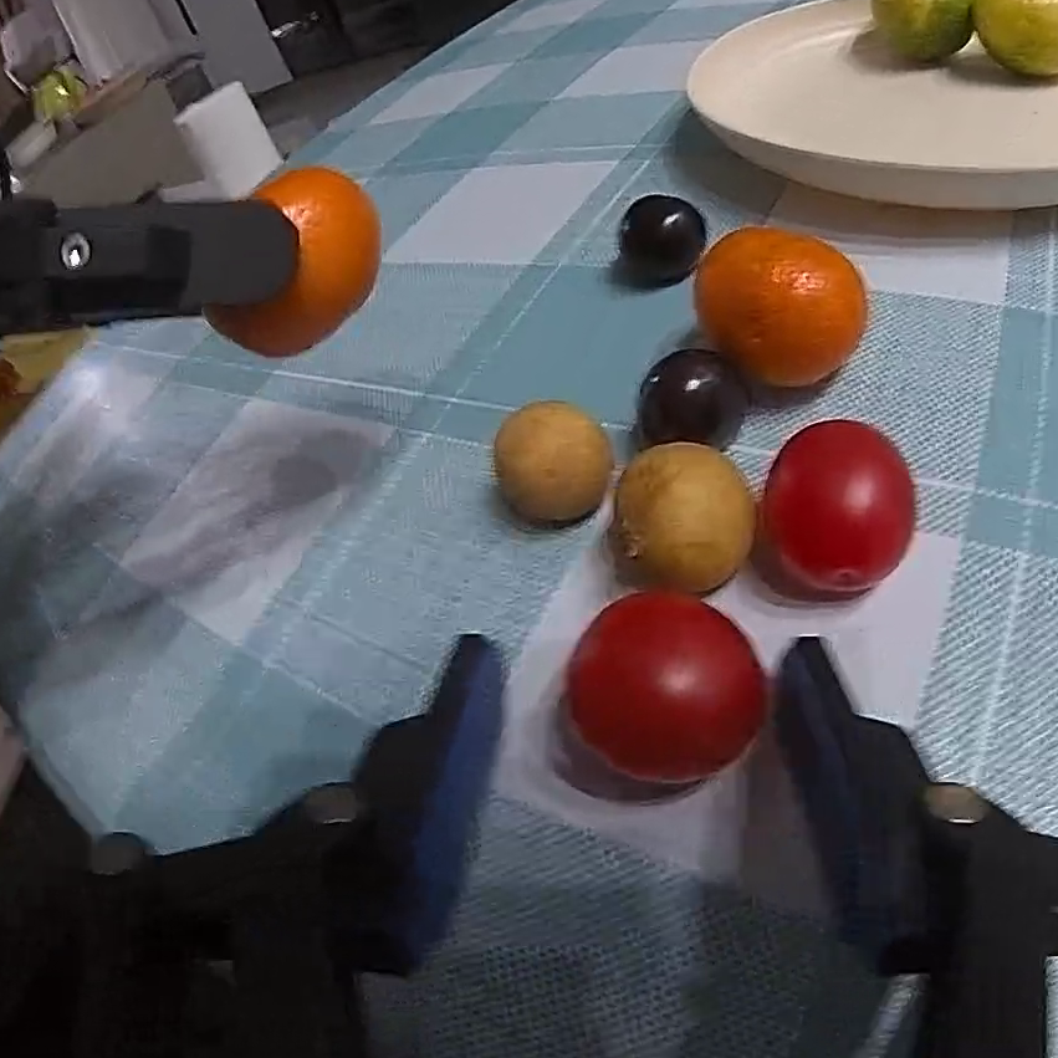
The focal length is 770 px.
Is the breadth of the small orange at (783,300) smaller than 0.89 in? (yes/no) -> No.
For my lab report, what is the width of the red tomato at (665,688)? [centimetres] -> 3.0
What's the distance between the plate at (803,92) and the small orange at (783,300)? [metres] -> 0.184
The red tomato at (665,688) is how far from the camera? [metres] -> 0.107
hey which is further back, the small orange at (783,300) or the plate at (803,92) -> plate
